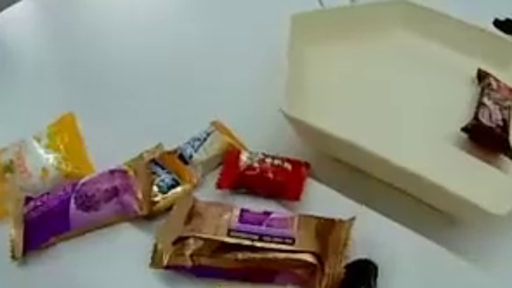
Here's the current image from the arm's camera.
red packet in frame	Yes
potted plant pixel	No potted plant visible
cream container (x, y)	(393, 106)
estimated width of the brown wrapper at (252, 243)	1.2 inches
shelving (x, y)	Shelving not visible
